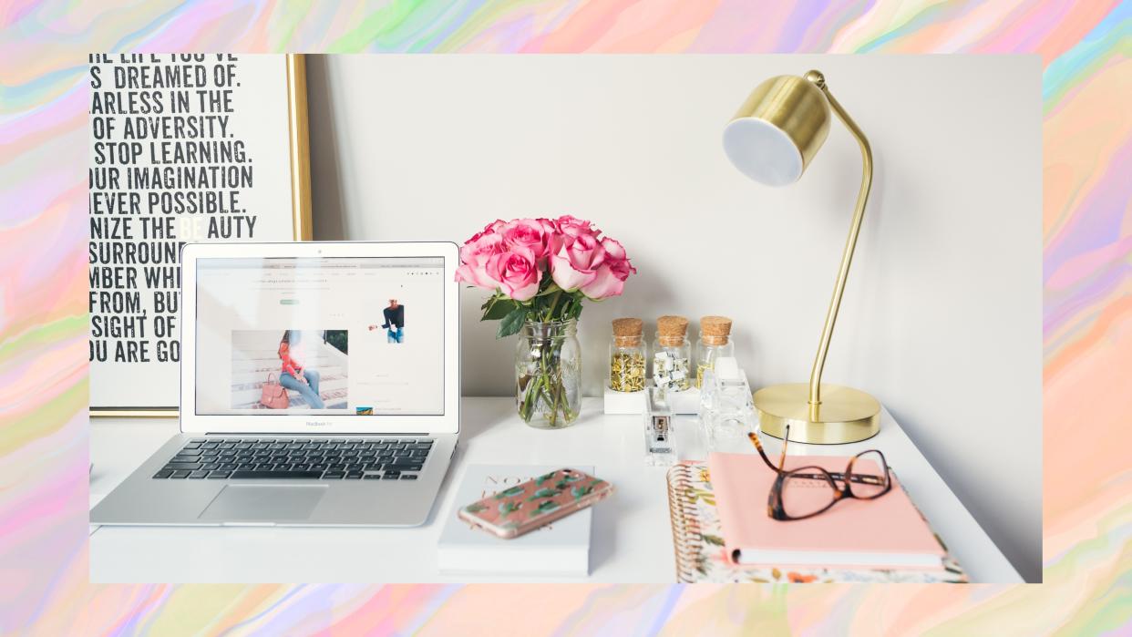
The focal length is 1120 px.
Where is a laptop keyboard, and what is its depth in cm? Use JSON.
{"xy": [298, 459], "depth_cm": 110.0}
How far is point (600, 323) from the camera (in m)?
1.32
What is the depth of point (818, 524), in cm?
93.2
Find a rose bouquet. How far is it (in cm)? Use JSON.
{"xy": [545, 301], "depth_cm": 118.3}
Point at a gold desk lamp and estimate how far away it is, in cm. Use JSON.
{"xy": [781, 163], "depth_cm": 108.7}
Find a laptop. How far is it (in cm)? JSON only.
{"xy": [308, 388], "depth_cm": 116.6}
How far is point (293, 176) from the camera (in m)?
1.26
